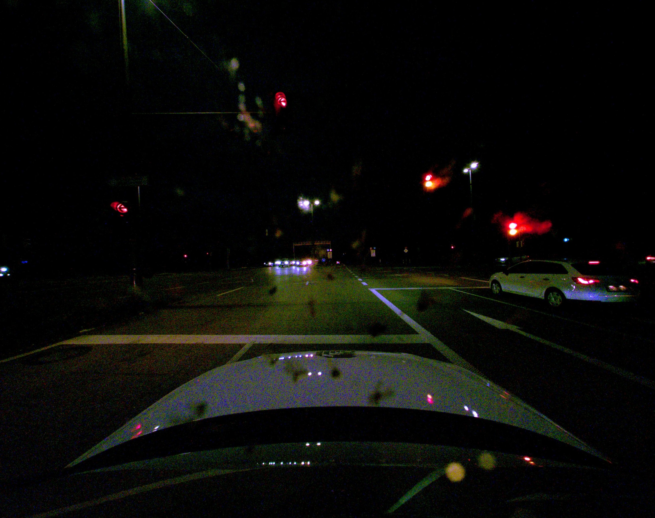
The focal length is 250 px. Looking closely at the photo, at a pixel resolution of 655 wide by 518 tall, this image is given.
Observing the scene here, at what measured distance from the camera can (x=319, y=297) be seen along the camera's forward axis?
31.6 ft

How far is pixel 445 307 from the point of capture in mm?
7364

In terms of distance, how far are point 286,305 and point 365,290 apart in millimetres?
4665

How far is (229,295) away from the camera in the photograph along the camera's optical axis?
10.7 meters

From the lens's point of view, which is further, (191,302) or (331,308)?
(191,302)

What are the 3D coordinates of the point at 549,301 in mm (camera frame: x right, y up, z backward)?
(6315, -1262, -7113)

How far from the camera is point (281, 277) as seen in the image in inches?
807

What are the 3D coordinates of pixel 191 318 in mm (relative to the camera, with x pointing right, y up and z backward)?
(-3749, -1602, -6524)

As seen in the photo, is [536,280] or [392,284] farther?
[392,284]

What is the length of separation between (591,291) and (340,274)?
18.2 metres

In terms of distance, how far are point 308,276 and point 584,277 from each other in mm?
17787

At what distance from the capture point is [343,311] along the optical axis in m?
7.18

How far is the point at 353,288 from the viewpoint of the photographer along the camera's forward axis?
1226 centimetres

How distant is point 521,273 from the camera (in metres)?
8.26

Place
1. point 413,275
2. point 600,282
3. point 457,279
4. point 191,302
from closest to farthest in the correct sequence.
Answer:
point 600,282 < point 191,302 < point 457,279 < point 413,275

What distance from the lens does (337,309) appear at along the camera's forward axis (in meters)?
7.37

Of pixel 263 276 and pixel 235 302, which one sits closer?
pixel 235 302

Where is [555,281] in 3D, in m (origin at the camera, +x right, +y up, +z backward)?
(6.37, -0.68, -6.99)

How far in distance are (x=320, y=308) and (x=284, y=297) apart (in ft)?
8.64

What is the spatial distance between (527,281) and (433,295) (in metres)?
3.00

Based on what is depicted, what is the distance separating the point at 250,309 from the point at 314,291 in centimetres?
436

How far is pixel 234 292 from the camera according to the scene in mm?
11633

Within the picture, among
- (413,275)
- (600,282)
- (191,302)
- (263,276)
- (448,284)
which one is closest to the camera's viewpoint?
(600,282)
